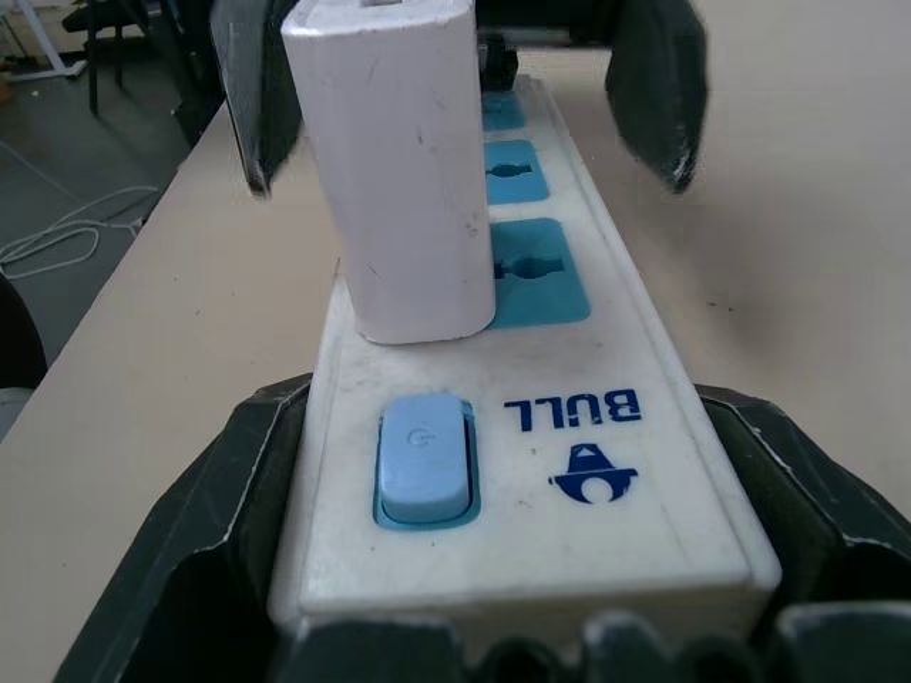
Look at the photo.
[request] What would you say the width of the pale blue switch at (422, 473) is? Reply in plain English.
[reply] Edge to edge, the pale blue switch at (422, 473) spans 0.4in.
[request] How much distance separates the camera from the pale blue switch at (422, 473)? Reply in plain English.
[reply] The range from the camera to the pale blue switch at (422, 473) is 2.7in.
